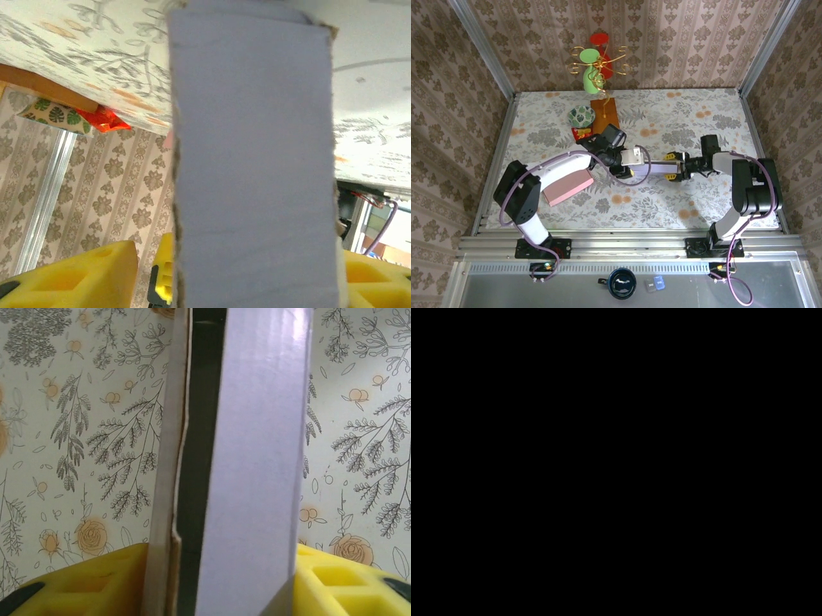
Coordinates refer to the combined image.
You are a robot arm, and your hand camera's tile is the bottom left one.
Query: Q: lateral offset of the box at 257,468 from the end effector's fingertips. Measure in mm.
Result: 12 right
